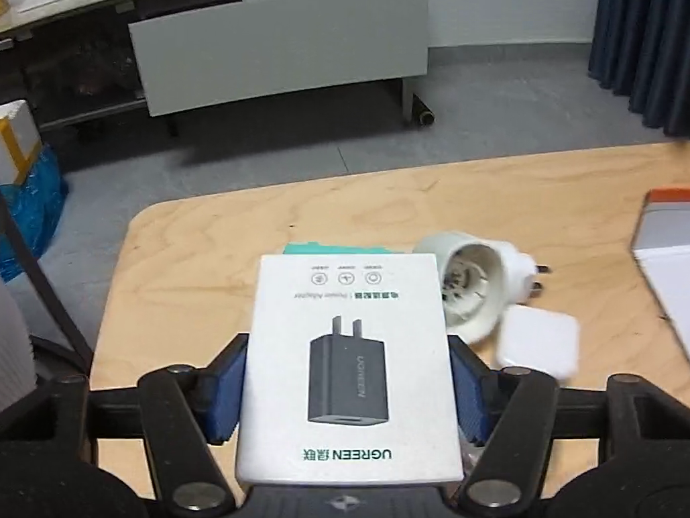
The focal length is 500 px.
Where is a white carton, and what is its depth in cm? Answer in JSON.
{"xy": [349, 396], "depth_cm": 11.6}
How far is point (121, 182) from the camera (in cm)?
113.2
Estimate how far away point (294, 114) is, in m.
1.32
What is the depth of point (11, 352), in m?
0.38
